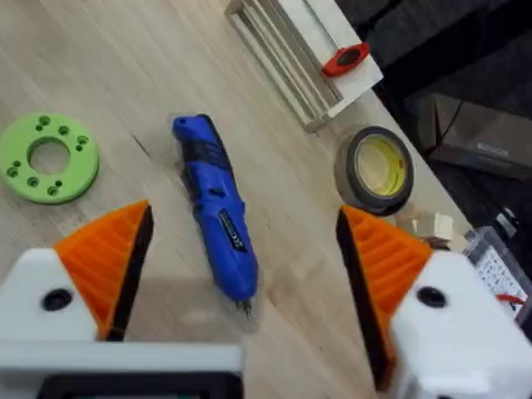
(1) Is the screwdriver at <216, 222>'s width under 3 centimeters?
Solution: Nope
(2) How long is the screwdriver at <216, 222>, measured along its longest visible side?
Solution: Roughly 22.4 centimeters
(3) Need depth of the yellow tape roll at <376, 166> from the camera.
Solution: Roughly 54.5 centimeters
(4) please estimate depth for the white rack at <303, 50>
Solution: Roughly 48.3 centimeters
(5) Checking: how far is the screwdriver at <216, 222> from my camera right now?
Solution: Roughly 41.3 centimeters
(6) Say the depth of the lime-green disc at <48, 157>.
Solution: Roughly 40.0 centimeters
